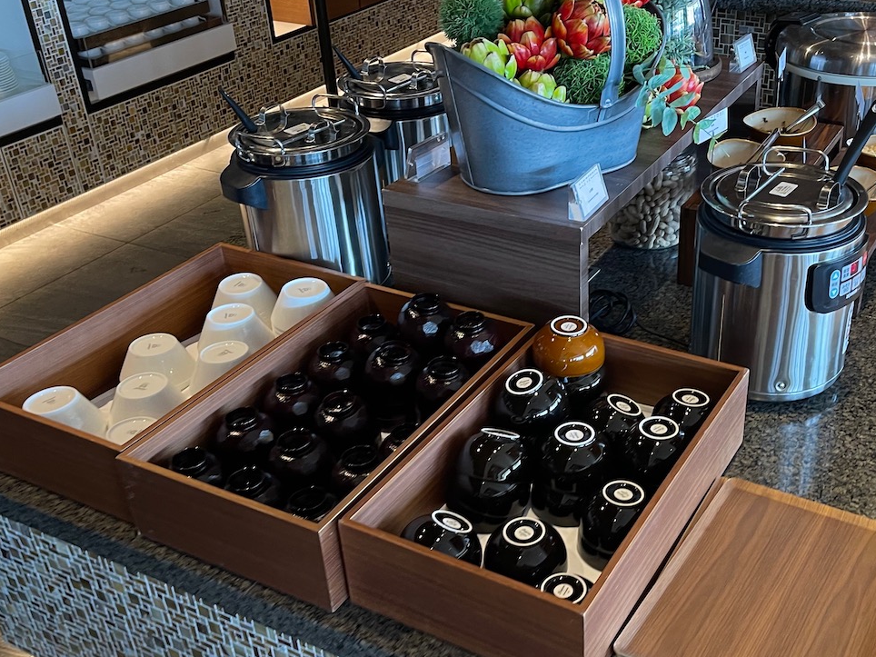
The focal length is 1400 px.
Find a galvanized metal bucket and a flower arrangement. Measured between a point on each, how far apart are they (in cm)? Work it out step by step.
Galvanized metal bucket: at (535, 122), depth ≈ 202.0 cm
Flower arrangement: at (573, 40), depth ≈ 207.4 cm
Difference in the image plane ≈ 14.2 cm
Depth difference = 207.4 − 202.0 = 5.4 cm
Straight-line distance = √(difference in the image plane² + depth difference²) = √(14.2² + 5.4²) = 15.2 cm
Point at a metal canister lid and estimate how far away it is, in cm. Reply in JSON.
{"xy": [860, 45], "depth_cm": 276.3}
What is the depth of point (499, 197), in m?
2.123
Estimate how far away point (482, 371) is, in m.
2.006
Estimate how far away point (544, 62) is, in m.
2.081
